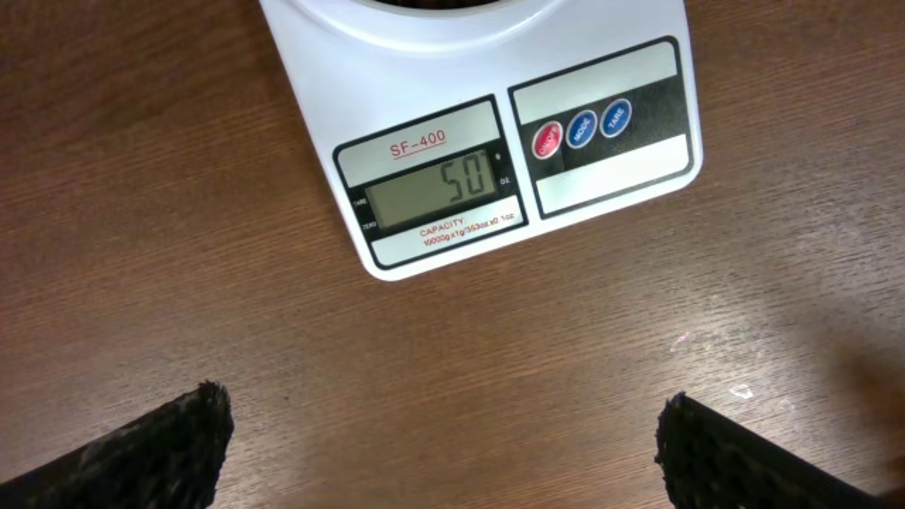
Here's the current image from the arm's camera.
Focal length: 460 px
To touch the scale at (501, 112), the robot must shift its gripper 0.019 m right, 0.043 m up and 0.117 m forward.
To point right at the TARE button at (583, 126), I need to shift 0.053 m right and 0.037 m up.
The TARE button at (583, 126) lies ahead of the gripper tips, along the gripper axis, by 0.119 m.
